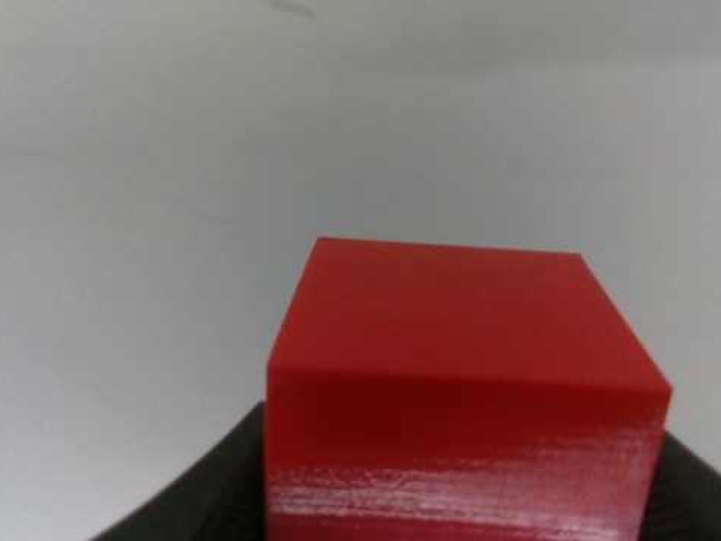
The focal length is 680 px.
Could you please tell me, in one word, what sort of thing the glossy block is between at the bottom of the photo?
Fingers

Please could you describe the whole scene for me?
A shiny red block is close to the camera at the bottom of the view, with blurry dark shapes, probably gripper fingers, on either side of it. Behind it is a plain, pale grey surface with a few faint marks.

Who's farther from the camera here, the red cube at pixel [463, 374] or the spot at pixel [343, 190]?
The spot at pixel [343, 190].

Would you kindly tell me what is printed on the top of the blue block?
The block is red, with no visible print.

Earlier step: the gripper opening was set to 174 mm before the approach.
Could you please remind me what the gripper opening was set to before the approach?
The gripper opening was set to 174 mm.

